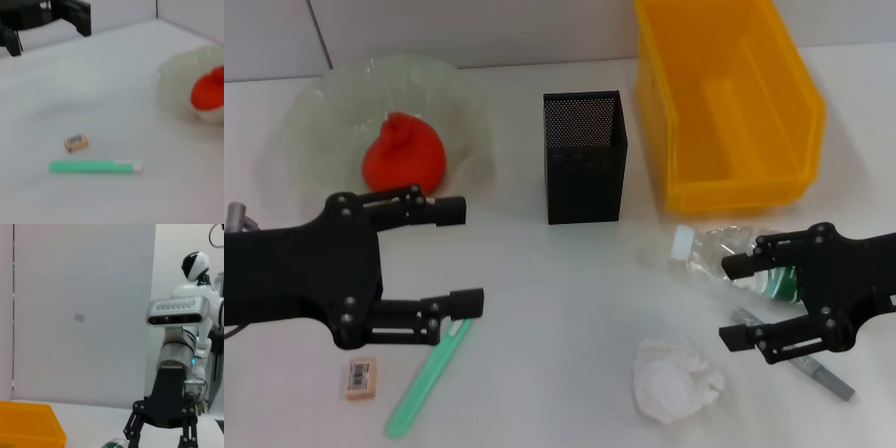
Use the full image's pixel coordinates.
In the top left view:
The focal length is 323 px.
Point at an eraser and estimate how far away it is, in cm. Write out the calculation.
Location: (76, 142)
Opposite edges: (64, 147), (88, 139)
Size in pixels = √((88 − 64)² + (147 − 139)²) = 25 px
Real size ≈ 3.6 cm
Distance = focal length × real size ÷ size in pixels = 323 × 3.6 ÷ 25 = 46.5 cm
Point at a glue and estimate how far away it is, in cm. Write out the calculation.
Location: (94, 166)
Opposite edges: (49, 166), (141, 166)
Size in pixels = 141 − 49 = 92 px
Real size ≈ 12.5 cm
Distance = focal length × real size ÷ size in pixels = 323 × 12.5 ÷ 92 = 43.9 cm
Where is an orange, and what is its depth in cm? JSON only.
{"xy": [222, 89], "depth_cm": 45.9}
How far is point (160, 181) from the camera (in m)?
0.396
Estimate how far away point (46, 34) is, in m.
0.872
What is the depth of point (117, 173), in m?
0.418
